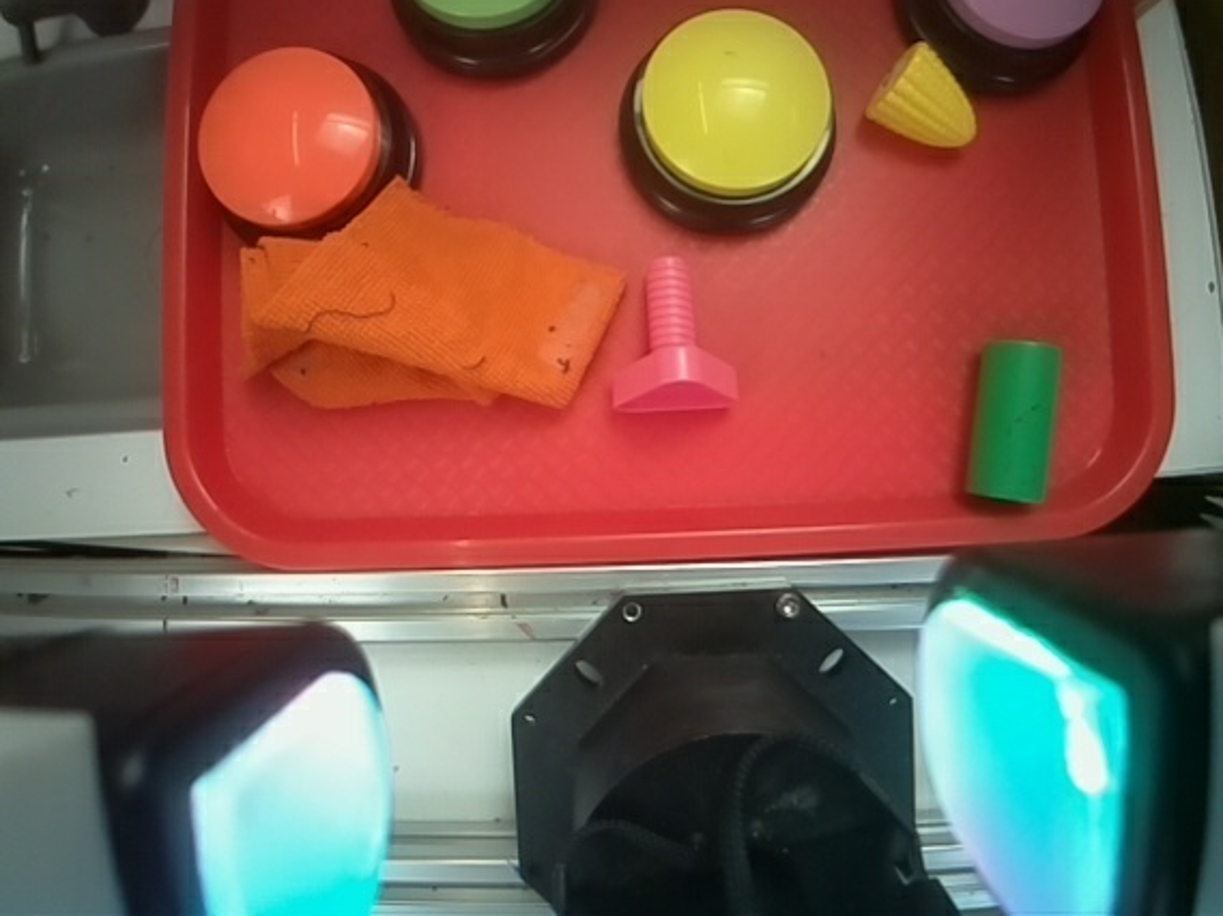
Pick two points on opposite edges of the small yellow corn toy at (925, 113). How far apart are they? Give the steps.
Physical size ≈ 3.0 cm
Edge pixels: (907, 139), (952, 76)
Size in pixels = √((952 − 907)² + (139 − 76)²) = 77 px
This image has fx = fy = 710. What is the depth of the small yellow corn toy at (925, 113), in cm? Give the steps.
Distance from the camera = focal length × physical size ÷ size in pixels = 710 × 3.0 ÷ 77 = 27.7 cm
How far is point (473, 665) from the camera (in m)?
0.304
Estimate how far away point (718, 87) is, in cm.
27.6
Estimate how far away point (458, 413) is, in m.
0.307
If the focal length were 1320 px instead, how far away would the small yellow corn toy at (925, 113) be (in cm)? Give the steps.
Distance from the camera = focal length × physical size ÷ size in pixels = 1320 × 3.0 ÷ 77 = 51.4 cm
